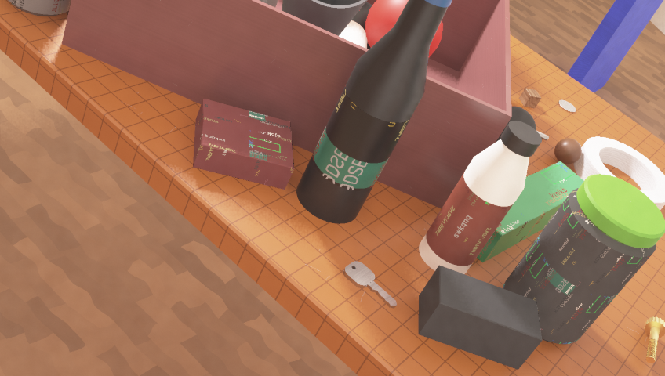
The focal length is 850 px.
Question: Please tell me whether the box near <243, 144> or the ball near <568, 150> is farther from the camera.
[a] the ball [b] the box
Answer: a

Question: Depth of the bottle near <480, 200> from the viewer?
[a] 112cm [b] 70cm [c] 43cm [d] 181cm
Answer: b

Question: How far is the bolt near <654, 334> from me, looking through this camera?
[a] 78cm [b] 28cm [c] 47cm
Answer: a

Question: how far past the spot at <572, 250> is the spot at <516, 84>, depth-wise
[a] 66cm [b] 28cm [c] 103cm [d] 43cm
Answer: d

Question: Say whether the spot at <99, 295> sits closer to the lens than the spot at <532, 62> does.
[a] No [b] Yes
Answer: a

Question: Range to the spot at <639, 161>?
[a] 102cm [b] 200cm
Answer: a

